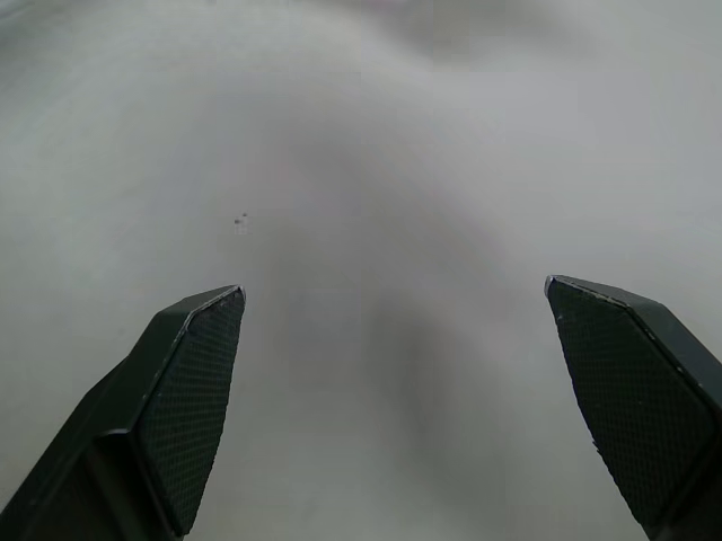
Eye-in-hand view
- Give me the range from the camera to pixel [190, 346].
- 7.0 centimeters.
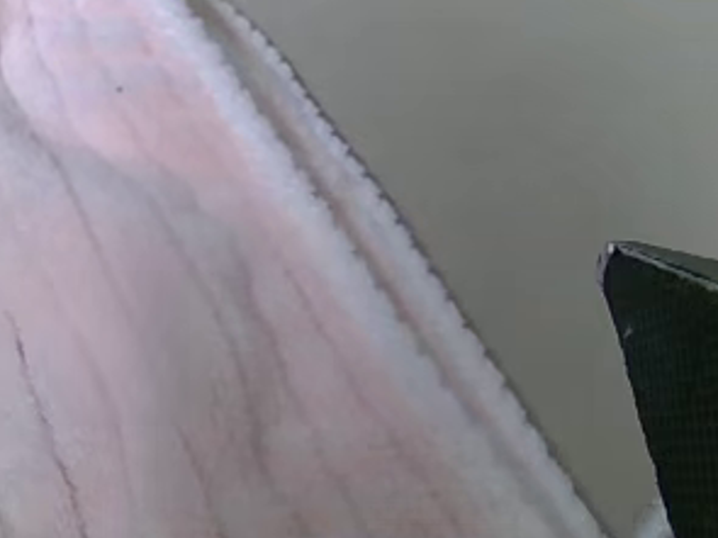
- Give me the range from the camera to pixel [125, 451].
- 16.8 centimeters.
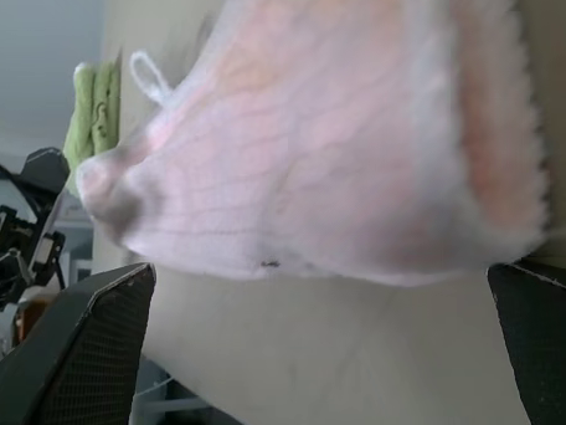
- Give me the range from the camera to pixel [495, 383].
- 9.1 centimeters.
